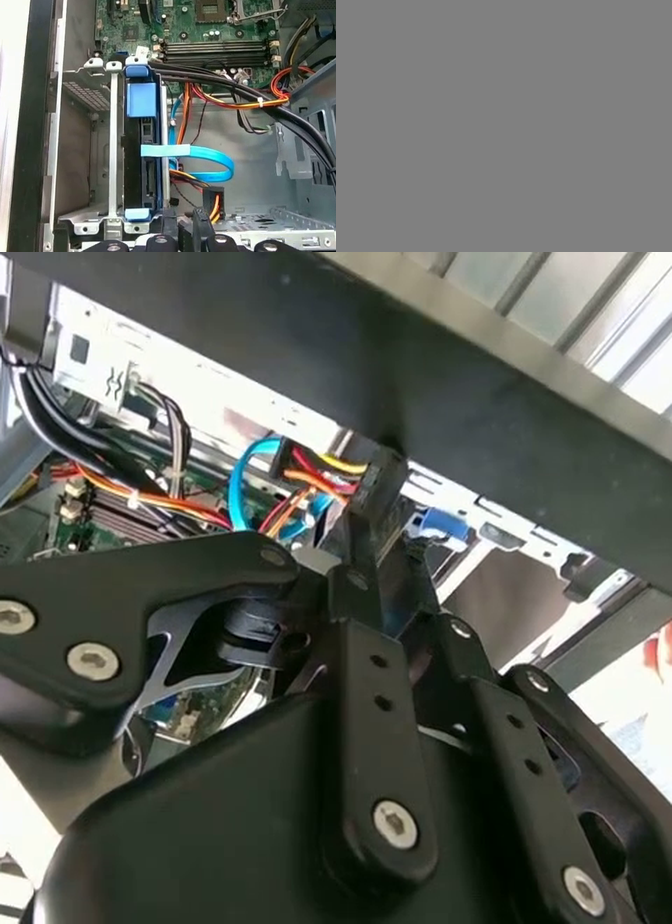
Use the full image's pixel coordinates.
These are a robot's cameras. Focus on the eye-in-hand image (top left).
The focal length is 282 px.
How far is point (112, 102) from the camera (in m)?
0.218
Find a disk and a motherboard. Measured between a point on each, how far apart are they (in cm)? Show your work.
Disk: at (139, 158), depth: about 20.9 cm
Motherboard: at (218, 1), depth: about 38.6 cm
Difference across the image: about 20.7 cm
Depth difference = 38.6 - 20.9 = 17.7 cm
Distance = sqrt(difference across the image^2 + depth difference^2) = sqrt(20.7^2 + 17.7^2) = 27.2 cm
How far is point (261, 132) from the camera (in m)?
0.323
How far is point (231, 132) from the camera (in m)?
0.366
